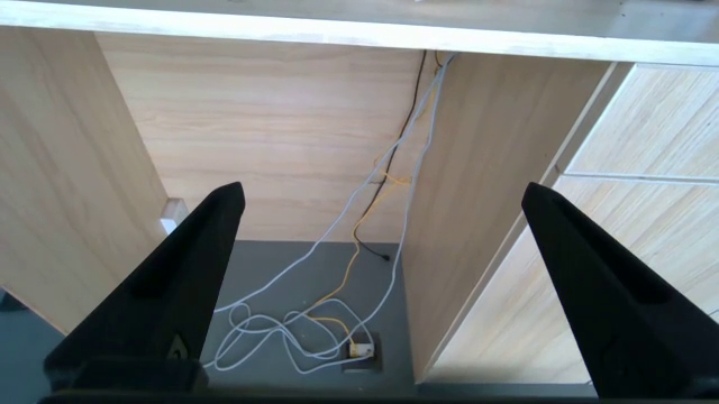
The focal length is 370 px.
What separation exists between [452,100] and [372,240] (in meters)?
0.66

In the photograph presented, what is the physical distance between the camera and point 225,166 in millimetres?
1085

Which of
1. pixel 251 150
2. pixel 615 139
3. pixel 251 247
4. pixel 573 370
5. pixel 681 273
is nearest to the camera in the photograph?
pixel 615 139

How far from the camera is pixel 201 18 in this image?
0.834 feet

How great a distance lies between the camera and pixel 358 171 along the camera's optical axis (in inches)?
43.11

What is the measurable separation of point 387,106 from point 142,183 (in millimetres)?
671

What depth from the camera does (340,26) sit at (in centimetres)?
25.9

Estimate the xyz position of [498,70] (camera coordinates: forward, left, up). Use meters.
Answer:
(0.594, -0.211, 0.219)

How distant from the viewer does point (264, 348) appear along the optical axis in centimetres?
111.6

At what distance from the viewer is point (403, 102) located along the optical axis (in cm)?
92.5

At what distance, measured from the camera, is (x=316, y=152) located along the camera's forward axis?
41.10 inches

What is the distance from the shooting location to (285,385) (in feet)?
3.50

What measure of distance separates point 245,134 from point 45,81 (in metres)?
0.41

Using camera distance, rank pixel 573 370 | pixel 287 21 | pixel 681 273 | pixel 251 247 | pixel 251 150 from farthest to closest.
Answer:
pixel 251 247 → pixel 251 150 → pixel 573 370 → pixel 681 273 → pixel 287 21

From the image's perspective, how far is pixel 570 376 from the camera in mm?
923

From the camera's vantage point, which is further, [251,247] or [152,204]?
[251,247]

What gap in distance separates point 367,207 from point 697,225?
847 millimetres

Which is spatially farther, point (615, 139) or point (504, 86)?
point (504, 86)

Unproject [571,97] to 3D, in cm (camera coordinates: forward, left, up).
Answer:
(40.1, -21.9, 11.9)

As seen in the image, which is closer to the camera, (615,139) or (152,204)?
(615,139)

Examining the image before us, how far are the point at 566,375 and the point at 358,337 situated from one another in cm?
54.6

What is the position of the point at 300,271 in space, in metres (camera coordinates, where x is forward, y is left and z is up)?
(1.272, 0.204, -0.201)

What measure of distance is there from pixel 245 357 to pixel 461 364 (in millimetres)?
608
